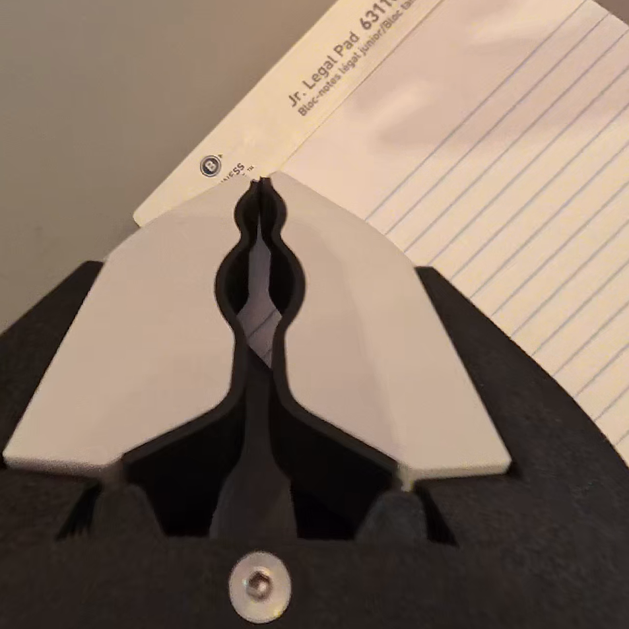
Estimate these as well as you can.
Q1. How far back from the lens is the white lined notepad near <593, 266>? Round it.
A1. ~14 centimetres

Q2. Which one is closer up, the spot at pixel <396, 275> or the spot at pixel <82, 230>?
A2. the spot at pixel <396, 275>

Q3. Tell me which of the spot at pixel <173, 32> and the spot at pixel <320, 200> sits nearer to the lens.
A3. the spot at pixel <320, 200>

Q4. Which one's further back, the spot at pixel <349, 324> or the spot at pixel <77, 612>?
A4. the spot at pixel <349, 324>

Q5. Please verify whether the lens is less than 16 centimetres from the spot at pixel <433, 332>.
A5. yes

